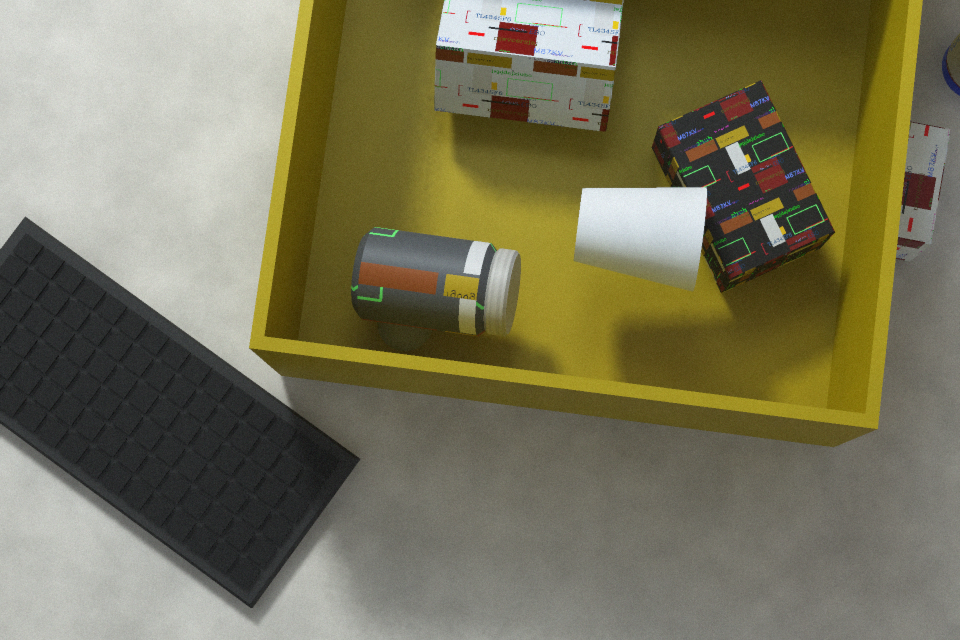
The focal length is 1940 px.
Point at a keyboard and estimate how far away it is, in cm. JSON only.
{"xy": [156, 419], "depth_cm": 138.0}
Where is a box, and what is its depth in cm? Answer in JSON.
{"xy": [528, 60], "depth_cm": 132.9}
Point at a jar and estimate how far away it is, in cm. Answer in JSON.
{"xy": [435, 282], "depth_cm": 130.2}
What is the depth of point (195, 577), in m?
1.382
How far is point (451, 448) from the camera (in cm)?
139.0
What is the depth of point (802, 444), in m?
1.386
